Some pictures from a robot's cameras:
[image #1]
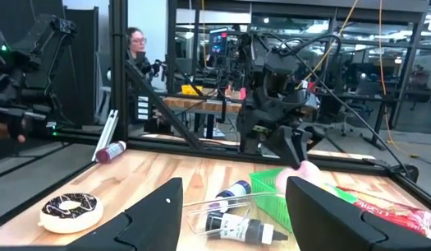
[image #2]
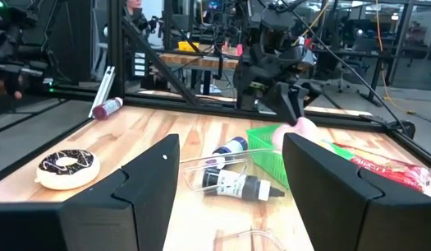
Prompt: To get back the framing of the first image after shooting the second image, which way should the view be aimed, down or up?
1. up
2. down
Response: 1

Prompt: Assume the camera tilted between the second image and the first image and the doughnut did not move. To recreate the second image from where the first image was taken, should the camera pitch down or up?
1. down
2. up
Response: 1

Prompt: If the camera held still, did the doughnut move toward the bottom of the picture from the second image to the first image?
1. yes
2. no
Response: 1

